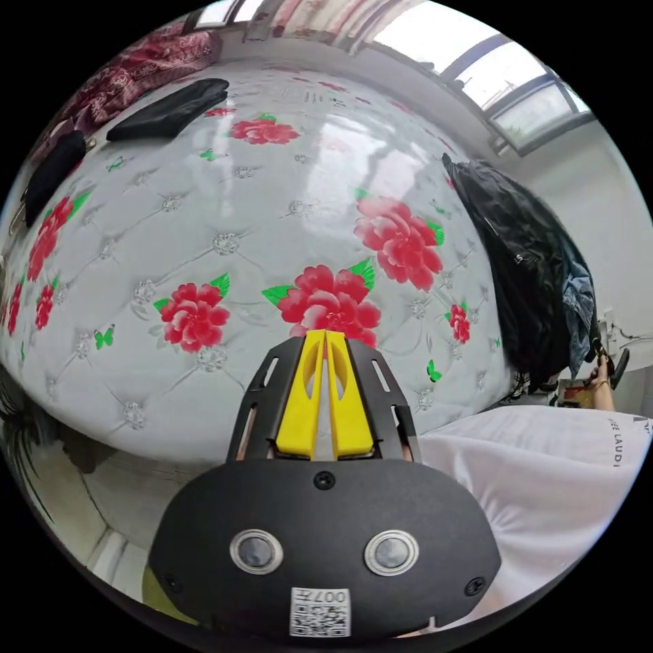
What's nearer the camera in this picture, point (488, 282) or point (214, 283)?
Point (214, 283) is closest.
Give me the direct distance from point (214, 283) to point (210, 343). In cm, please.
About 6.8 cm, straight-line.
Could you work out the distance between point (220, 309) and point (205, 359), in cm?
Close to 5.7 cm.
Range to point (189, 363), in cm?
Roughly 17.0 cm.
